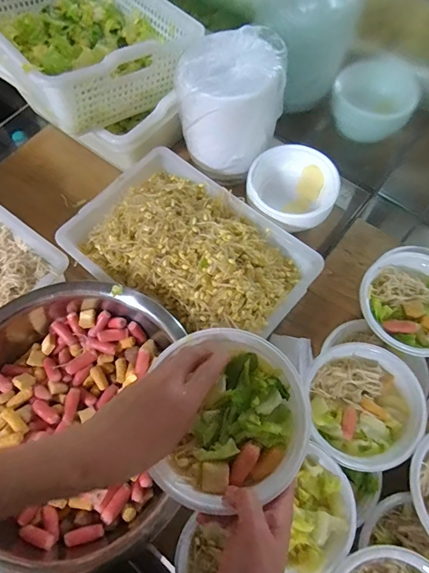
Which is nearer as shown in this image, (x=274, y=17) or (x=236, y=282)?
(x=236, y=282)

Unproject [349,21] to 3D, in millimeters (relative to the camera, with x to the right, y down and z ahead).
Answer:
(251, -490, 726)

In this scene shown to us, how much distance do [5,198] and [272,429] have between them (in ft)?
2.59

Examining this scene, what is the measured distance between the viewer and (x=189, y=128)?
0.70 m

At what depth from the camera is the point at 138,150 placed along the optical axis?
740 mm

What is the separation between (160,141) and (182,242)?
25.3 cm

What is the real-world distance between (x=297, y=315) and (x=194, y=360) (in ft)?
1.68

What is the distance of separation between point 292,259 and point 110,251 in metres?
0.32

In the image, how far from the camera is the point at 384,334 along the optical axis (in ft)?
1.89

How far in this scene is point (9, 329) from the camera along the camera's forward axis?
0.65 m

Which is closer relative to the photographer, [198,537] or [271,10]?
[198,537]

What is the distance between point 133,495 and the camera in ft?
1.77

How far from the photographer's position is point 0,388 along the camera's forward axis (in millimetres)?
591

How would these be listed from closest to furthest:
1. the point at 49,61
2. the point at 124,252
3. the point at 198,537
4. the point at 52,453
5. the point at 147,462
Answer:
the point at 52,453
the point at 147,462
the point at 198,537
the point at 124,252
the point at 49,61

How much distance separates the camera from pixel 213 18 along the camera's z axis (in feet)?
2.82

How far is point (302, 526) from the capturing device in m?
0.48

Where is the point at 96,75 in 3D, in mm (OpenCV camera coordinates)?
(-183, -327, 608)

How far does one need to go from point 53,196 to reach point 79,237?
24.7 centimetres

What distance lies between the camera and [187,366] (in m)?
0.35

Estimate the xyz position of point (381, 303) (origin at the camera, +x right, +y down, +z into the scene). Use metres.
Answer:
(0.253, 0.025, 0.593)

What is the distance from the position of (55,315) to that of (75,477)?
40.3 cm

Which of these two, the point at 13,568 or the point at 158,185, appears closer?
the point at 13,568

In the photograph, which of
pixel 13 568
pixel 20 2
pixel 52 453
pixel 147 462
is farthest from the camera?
pixel 20 2
